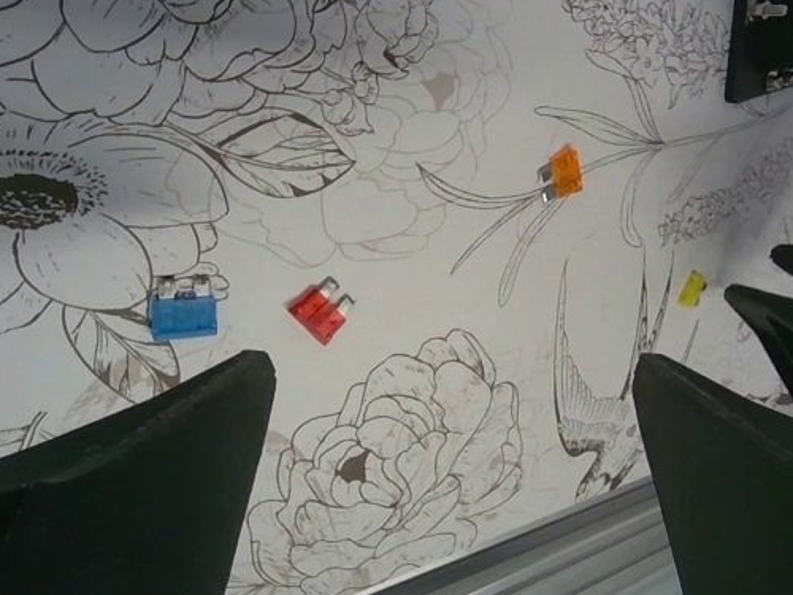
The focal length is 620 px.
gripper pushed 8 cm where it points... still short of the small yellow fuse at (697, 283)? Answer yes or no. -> yes
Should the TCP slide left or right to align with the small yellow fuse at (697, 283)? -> Right for the small yellow fuse at (697, 283).
